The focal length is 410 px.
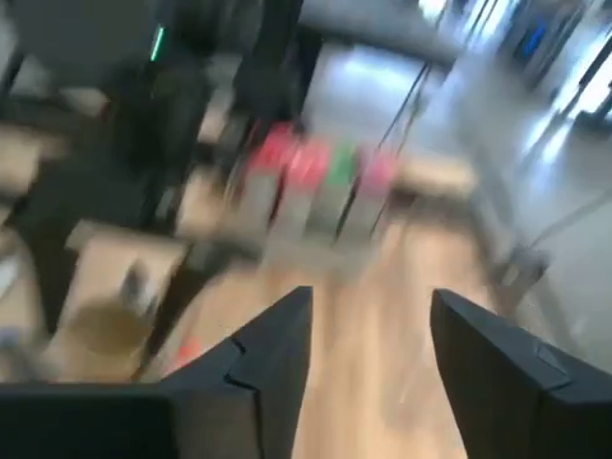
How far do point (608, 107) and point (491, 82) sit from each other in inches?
42.62

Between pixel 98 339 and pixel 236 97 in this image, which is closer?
pixel 98 339

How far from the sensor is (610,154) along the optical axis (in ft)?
10.741

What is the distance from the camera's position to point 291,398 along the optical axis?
8.2cm

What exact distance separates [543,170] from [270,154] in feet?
9.627

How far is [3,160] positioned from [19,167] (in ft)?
0.077

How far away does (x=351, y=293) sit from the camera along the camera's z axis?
51.0 centimetres

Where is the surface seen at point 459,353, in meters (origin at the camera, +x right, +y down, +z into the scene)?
(0.032, 0.026, 0.084)

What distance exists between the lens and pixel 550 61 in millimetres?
3839

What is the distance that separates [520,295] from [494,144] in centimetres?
268.5

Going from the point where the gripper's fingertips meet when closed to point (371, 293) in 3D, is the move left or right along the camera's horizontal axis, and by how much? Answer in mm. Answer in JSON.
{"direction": "right", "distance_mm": 64}

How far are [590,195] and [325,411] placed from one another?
3.021m

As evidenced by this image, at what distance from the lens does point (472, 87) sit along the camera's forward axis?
3655 mm

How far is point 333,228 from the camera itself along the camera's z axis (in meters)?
0.523

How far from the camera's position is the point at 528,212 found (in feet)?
7.678

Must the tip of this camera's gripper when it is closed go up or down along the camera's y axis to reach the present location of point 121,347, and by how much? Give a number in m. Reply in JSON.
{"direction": "down", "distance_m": 0.061}

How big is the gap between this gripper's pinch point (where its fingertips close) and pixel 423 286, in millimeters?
466

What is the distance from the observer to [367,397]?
0.416 metres

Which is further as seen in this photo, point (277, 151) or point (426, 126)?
point (426, 126)

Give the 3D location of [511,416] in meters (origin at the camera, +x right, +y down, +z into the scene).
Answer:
(0.033, 0.030, 0.064)

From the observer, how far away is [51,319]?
0.285 meters

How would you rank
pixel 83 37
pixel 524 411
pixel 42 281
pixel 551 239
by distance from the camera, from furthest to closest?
pixel 551 239, pixel 42 281, pixel 83 37, pixel 524 411

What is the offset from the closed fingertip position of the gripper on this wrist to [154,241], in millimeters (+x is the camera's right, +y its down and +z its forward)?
(-120, -11, 178)

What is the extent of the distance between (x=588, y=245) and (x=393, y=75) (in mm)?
1948

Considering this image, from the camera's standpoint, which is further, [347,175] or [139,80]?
[347,175]

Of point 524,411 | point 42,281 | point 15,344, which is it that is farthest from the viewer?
point 15,344

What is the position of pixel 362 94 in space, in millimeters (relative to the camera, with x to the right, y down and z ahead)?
(408, -952, 2910)
